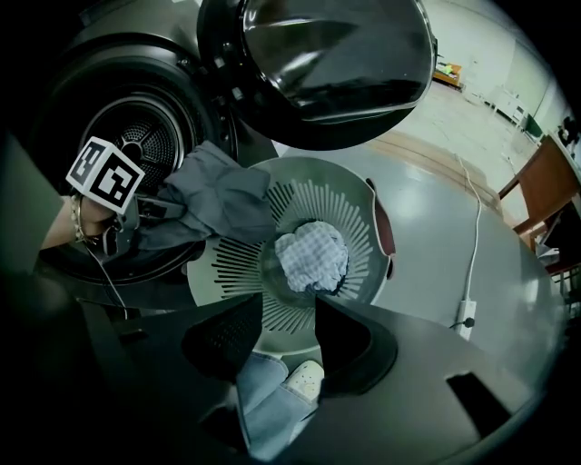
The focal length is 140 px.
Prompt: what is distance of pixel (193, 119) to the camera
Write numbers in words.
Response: forty-two centimetres

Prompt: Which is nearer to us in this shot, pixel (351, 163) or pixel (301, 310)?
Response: pixel (301, 310)

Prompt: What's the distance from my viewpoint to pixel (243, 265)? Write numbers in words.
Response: thirty-nine centimetres

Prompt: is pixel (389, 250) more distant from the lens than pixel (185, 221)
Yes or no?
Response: no

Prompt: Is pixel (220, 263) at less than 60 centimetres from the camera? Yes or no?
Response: yes

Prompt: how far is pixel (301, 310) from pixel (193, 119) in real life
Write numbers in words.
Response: eighty-four centimetres

